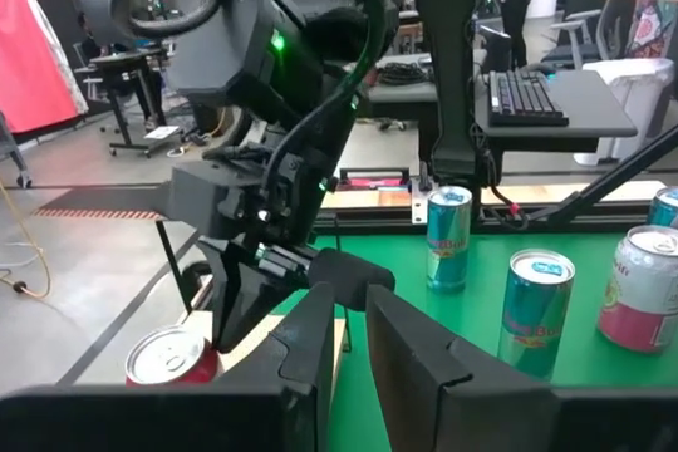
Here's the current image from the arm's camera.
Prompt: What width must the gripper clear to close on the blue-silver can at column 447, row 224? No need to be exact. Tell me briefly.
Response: Something like 5 centimetres.

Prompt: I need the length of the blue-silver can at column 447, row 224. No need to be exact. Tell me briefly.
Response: My estimate is 14 centimetres.

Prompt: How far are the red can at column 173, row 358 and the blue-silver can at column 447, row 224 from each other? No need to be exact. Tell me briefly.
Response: About 35 centimetres apart.

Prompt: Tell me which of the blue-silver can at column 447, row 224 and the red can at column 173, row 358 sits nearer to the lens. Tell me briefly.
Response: The nearer one is the red can.

